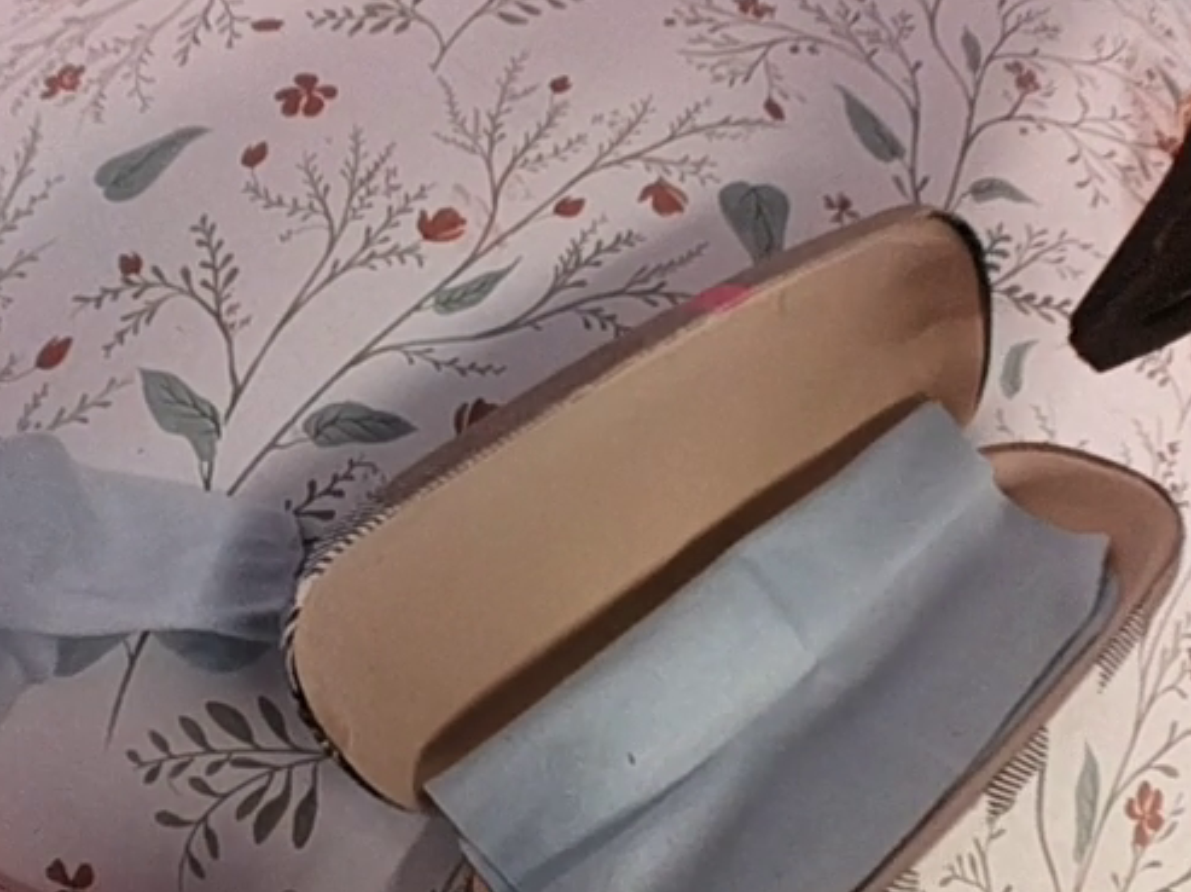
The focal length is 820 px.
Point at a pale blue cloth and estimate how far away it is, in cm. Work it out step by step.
Pixel: (735, 765)
Edges: (691, 583), (895, 845)
Apparent size = √((895 - 691)² + (845 - 583)²) = 332 px
True size ≈ 5.9 cm
Distance from the camera = focal length · true size / apparent size = 820 · 5.9 / 332 = 14.6 cm
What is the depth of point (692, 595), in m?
0.150
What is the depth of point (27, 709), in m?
0.131
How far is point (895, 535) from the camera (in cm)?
16.6
